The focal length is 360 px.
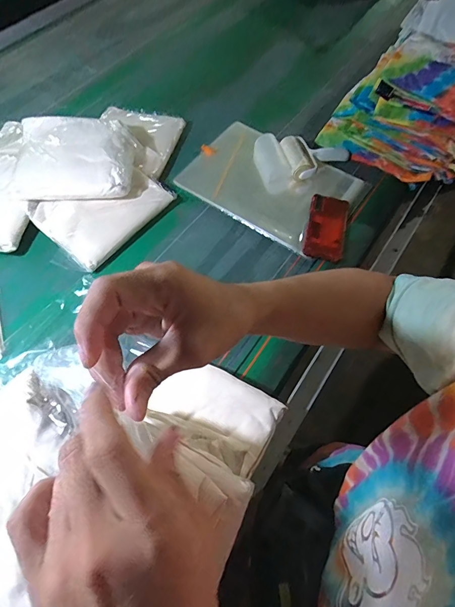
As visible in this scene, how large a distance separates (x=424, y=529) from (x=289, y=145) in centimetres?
78.0

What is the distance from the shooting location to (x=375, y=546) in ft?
1.03

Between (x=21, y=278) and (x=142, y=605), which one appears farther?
(x=21, y=278)

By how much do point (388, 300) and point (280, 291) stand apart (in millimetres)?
145

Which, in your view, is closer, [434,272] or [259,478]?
[259,478]

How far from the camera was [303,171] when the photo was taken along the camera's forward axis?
2.632 feet

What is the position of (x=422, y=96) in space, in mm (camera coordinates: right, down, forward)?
(400, -424, 741)

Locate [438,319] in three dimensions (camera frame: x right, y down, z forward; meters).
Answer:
(0.184, 0.014, 0.316)

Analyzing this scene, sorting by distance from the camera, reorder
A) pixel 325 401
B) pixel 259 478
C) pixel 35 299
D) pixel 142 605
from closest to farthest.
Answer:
pixel 142 605
pixel 259 478
pixel 35 299
pixel 325 401

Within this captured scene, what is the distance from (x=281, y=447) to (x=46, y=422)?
0.41 metres

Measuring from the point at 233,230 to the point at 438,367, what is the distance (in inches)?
20.45

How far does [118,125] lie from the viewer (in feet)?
2.52

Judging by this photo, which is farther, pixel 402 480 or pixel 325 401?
pixel 325 401

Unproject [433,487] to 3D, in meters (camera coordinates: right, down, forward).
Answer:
(0.159, 0.142, 0.280)

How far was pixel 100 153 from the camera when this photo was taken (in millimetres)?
737

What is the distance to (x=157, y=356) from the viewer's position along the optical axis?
8.81 inches

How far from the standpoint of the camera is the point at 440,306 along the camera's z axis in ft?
1.05

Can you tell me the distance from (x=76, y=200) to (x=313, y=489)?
0.68m

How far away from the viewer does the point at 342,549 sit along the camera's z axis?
0.36 meters

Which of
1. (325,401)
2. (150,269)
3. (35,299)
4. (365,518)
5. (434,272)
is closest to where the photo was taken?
(150,269)

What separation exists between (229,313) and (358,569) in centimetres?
27.3

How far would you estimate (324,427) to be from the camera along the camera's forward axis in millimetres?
1313

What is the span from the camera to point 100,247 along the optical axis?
0.71 metres
